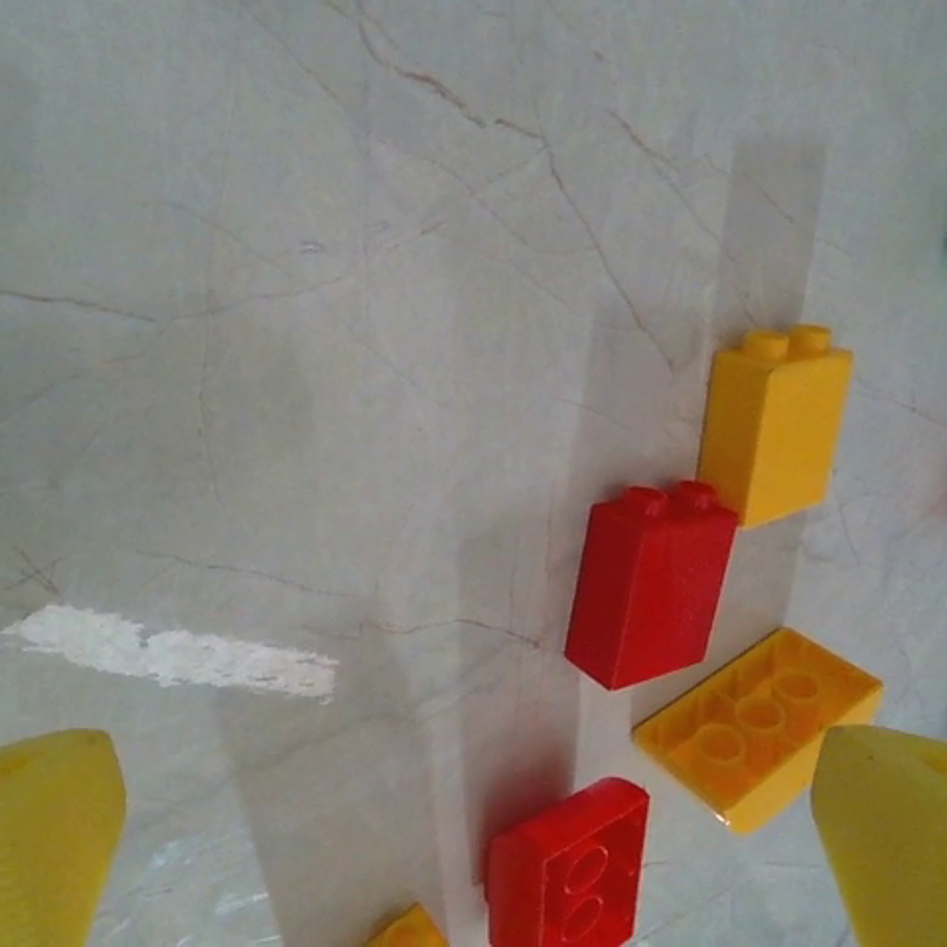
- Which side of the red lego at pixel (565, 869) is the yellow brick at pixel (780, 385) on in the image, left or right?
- right
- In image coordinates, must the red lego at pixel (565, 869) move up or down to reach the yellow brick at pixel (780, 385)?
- up
